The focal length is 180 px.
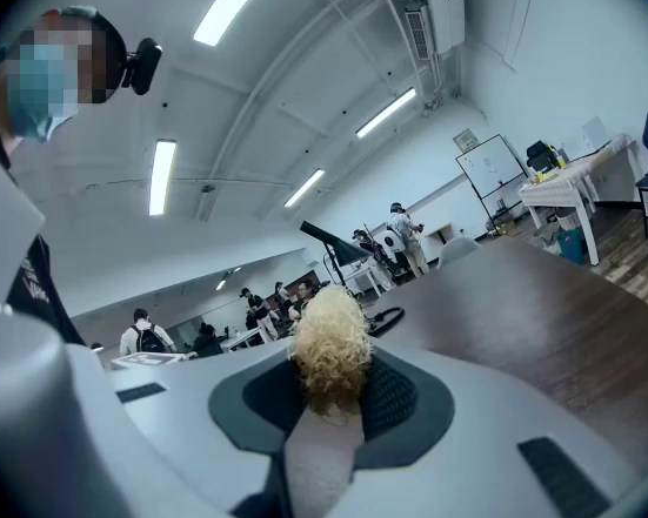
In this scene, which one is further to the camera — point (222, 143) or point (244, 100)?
point (222, 143)

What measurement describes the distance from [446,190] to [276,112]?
355.9 centimetres

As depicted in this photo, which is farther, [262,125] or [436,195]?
[436,195]

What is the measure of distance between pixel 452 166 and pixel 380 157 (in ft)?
5.375

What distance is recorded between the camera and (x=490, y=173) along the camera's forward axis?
2.200 metres

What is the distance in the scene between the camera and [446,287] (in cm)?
63.5

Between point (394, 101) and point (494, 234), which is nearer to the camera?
point (394, 101)

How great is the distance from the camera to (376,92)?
231.0cm

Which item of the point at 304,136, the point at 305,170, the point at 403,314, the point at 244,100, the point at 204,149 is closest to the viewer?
the point at 403,314

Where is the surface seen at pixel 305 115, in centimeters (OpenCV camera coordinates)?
(-35.0, -237.1, 244.4)

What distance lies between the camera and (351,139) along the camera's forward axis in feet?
10.763

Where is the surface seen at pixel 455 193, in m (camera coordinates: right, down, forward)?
(2.765, -1.382, 3.030)

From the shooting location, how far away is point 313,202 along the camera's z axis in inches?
199.06

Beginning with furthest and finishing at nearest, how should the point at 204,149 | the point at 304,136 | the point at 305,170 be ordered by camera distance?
1. the point at 305,170
2. the point at 304,136
3. the point at 204,149

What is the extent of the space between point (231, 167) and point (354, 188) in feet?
9.437

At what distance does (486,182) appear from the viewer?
2.275 m

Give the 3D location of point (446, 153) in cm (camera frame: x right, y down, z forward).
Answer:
(255.7, -223.4, 288.7)

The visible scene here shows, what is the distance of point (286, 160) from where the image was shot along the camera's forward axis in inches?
130.82

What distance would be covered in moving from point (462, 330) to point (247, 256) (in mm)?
4304

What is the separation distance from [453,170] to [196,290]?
24.866ft

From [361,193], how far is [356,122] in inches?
67.45

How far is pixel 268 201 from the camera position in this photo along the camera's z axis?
433.3cm

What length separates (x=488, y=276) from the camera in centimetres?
47.0
